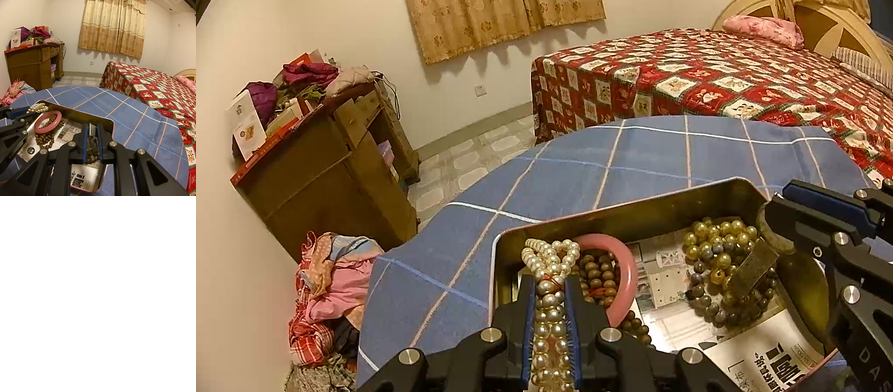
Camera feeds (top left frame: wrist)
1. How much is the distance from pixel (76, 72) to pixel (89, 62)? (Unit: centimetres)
Around 41.0 centimetres.
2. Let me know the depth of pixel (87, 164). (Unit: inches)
Around 5.5 inches.
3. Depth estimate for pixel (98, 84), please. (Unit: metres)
Around 1.927 metres.
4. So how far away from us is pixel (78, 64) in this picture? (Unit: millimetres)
Around 2063 millimetres.
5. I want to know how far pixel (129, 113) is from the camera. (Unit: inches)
Around 11.4 inches.
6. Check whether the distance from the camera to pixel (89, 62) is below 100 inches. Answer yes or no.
Yes.
